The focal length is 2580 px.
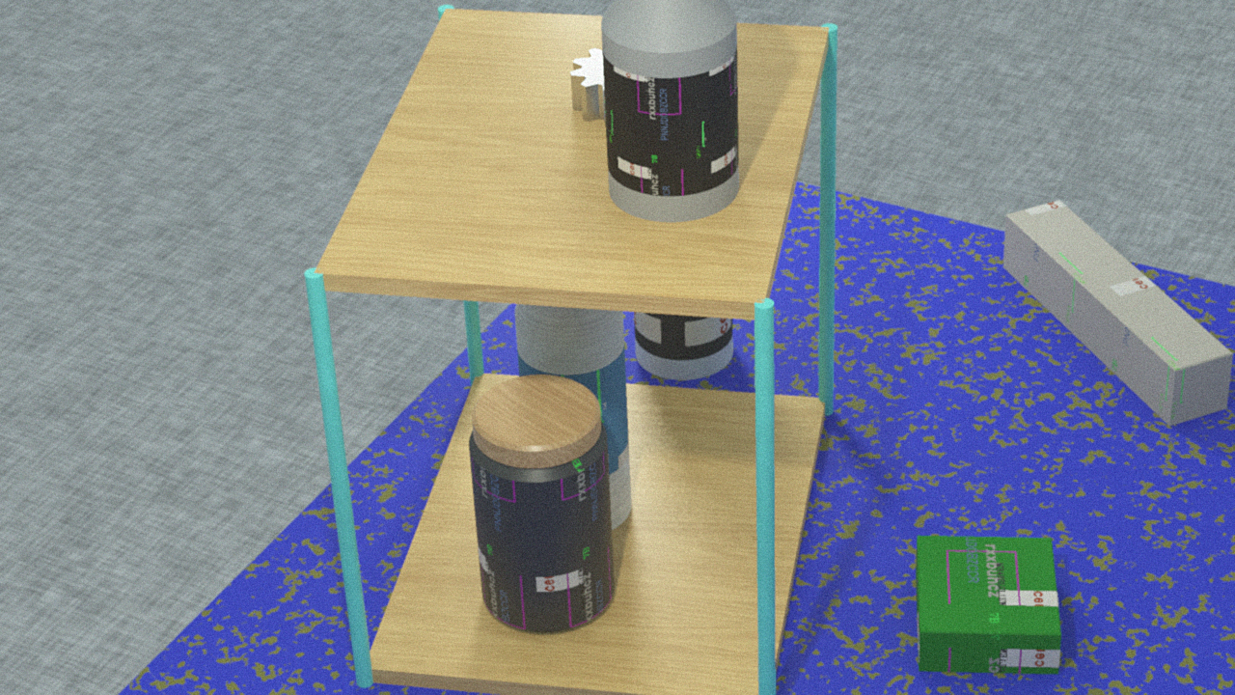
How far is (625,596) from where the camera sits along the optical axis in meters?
1.440

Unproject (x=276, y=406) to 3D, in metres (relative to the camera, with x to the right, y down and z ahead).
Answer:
(-0.392, 0.068, 2.968)

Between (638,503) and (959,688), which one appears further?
(638,503)

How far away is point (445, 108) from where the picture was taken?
138.2 cm

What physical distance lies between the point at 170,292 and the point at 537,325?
1.837m

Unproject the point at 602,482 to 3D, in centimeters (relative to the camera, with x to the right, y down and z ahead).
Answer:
(-0.8, 7.2, 137.8)

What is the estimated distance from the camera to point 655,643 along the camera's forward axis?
4.614ft

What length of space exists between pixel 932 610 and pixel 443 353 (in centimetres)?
170.0

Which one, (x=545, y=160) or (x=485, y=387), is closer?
(x=545, y=160)

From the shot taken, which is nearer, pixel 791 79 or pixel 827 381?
pixel 791 79

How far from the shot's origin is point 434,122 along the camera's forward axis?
1371 mm

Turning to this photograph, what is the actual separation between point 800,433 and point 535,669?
0.842ft

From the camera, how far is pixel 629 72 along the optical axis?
123.8cm

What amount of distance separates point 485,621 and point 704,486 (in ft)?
0.554

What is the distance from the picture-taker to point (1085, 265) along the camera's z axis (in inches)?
64.48

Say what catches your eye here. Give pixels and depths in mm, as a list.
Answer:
- jar [542, 503]: 1359 mm

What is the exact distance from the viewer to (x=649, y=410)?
158.3cm

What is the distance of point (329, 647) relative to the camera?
142.9 centimetres
